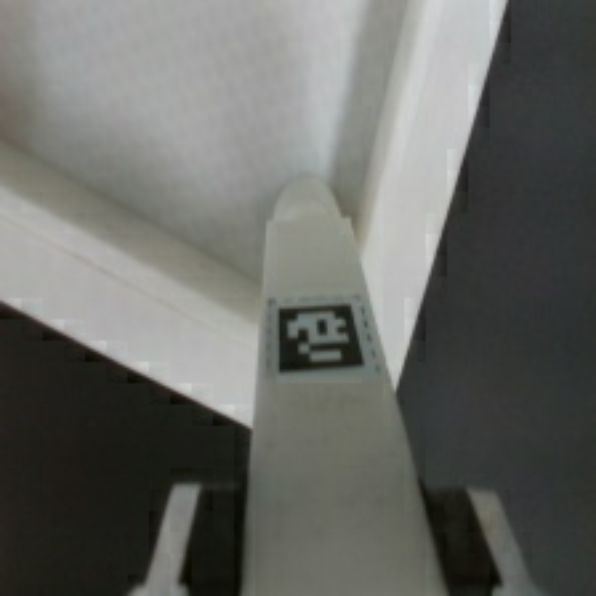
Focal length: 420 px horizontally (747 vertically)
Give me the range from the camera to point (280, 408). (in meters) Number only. 0.08
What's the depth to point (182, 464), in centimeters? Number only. 22
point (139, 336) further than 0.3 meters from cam nope
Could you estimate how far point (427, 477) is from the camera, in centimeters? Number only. 22
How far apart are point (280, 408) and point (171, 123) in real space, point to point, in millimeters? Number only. 124
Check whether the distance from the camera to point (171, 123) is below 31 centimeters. yep
